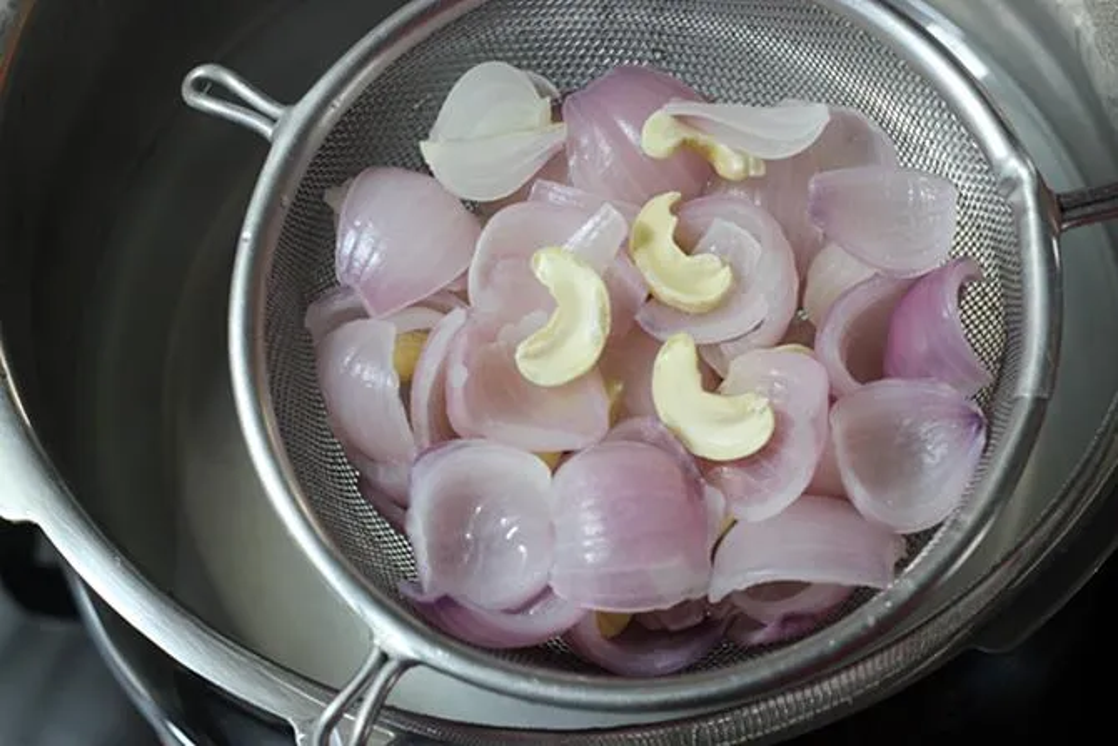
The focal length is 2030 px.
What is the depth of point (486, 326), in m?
0.442
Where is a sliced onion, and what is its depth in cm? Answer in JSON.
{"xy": [806, 549], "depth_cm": 41.5}
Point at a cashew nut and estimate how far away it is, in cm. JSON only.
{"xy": [566, 321], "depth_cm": 43.1}
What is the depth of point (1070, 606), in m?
0.448
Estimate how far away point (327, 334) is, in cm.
46.1
